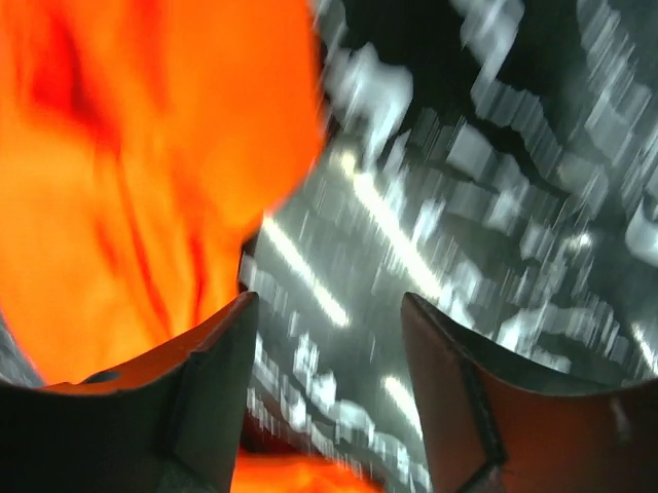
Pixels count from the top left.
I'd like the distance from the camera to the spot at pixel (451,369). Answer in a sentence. From the viewpoint of this photo, the spot at pixel (451,369) is 89 mm away.
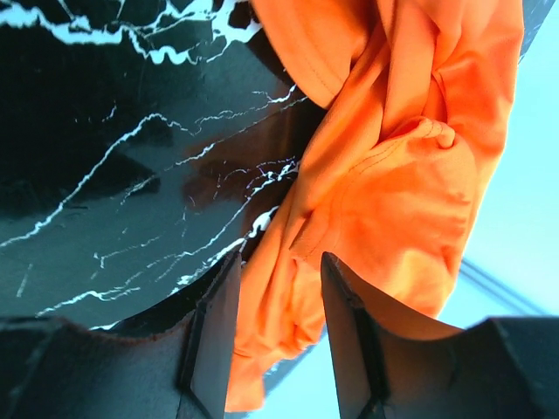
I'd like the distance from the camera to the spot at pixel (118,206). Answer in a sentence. From the viewpoint of this photo, the spot at pixel (118,206) is 129 mm away.
